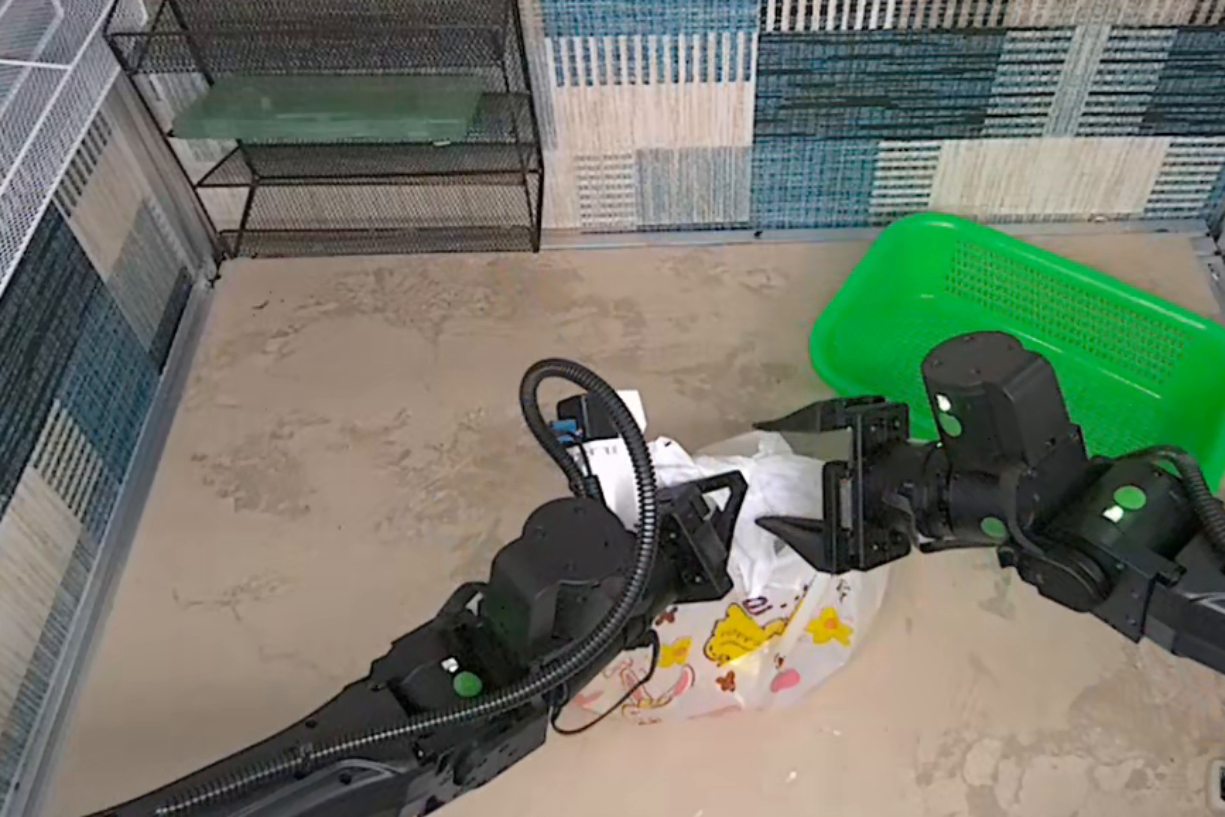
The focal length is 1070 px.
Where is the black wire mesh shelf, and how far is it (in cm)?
(344, 93), 108.9 cm
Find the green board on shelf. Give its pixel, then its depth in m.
(315, 108), 0.977 m
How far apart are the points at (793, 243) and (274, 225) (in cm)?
60.0
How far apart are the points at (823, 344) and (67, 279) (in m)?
0.714
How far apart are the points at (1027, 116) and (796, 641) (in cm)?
65.0
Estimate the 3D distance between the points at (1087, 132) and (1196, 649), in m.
0.782
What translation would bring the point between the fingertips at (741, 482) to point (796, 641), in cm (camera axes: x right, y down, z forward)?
4.7, 13.2, 7.7
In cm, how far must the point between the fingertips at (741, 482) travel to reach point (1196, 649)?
30.9
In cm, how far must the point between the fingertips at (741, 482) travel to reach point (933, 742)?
31.0
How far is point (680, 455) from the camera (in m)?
0.730
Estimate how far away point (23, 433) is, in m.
0.929
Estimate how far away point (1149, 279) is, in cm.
119.5
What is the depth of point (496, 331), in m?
1.150
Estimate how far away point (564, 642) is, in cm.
57.0
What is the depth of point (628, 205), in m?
1.243
